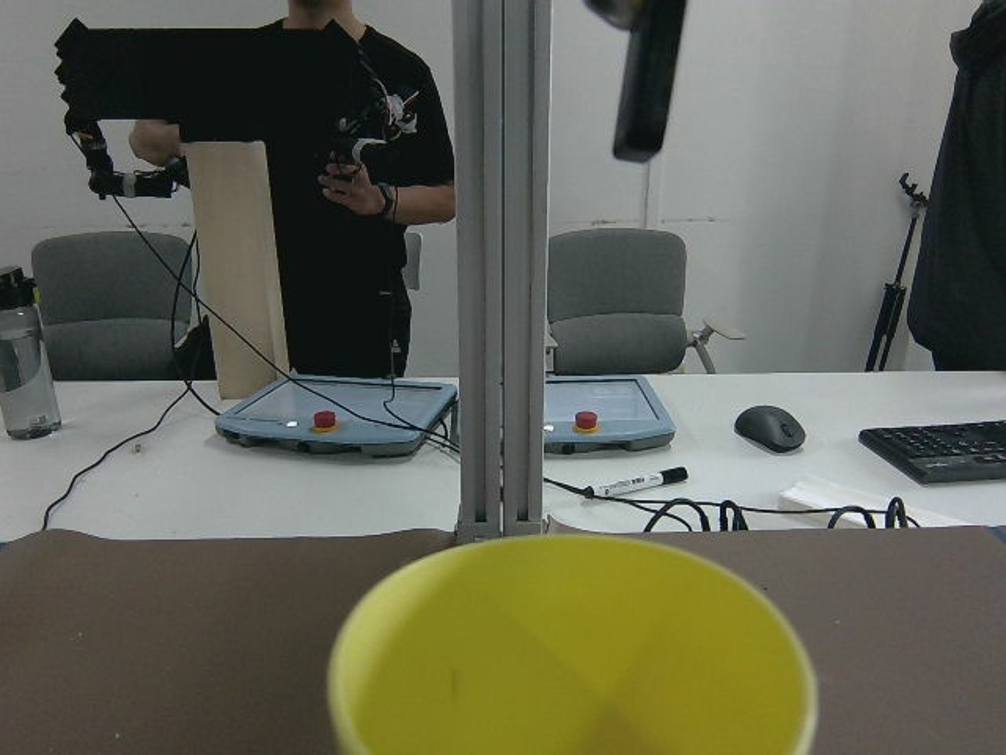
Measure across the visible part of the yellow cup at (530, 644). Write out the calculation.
True size ≈ 10.0 cm
Opposite edges: (335, 644), (800, 644)
Apparent size = 800 - 335 = 465 px
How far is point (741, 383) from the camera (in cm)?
126.9
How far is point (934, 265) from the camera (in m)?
1.500
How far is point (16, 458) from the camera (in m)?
0.985
